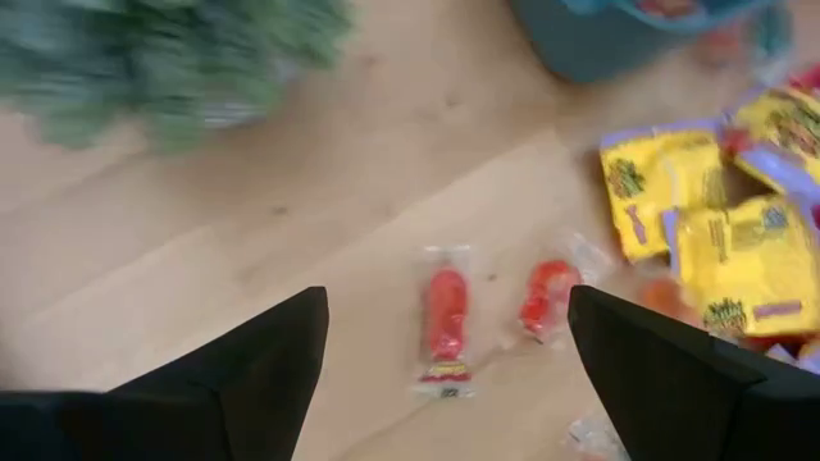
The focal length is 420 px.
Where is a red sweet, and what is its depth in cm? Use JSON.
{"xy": [449, 282], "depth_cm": 22.0}
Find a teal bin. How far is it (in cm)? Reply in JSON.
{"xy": [596, 37], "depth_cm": 19.7}
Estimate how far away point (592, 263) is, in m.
0.237
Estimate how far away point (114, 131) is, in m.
0.200
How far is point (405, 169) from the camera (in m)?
0.224
